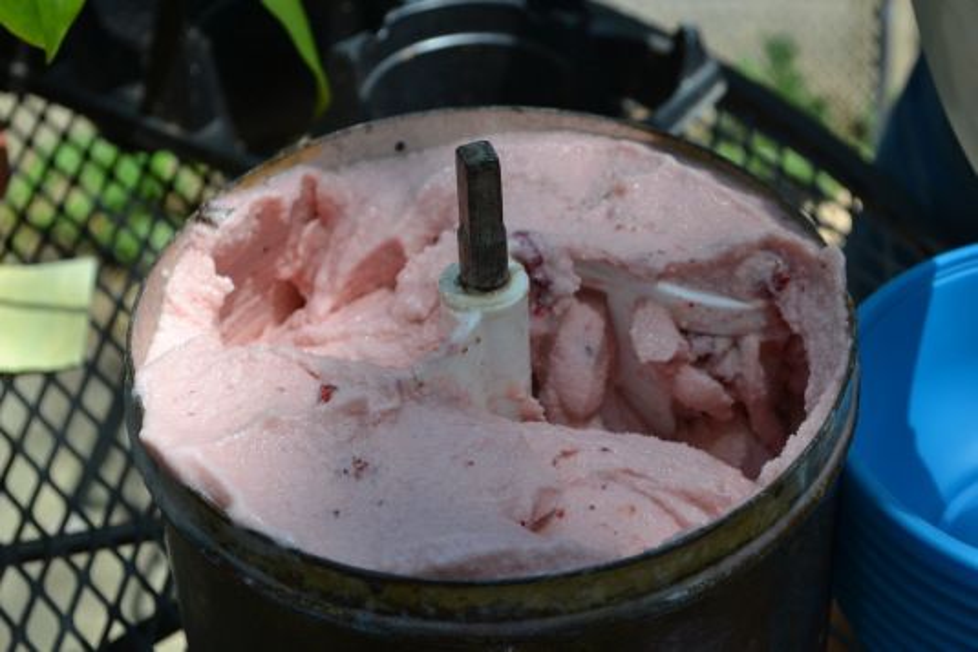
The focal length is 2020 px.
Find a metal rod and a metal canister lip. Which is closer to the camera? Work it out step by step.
Metal rod: pixel (481, 220), depth ≈ 52.5 cm
Metal canister lip: pixel (532, 590), depth ≈ 47.4 cm
Compare the depths: 47.4 < 52.5
Closer to the camera: metal canister lip
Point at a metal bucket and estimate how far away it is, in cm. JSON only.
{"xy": [527, 612], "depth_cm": 47.8}
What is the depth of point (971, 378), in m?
0.67
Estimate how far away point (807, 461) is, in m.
0.50
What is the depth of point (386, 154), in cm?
61.4
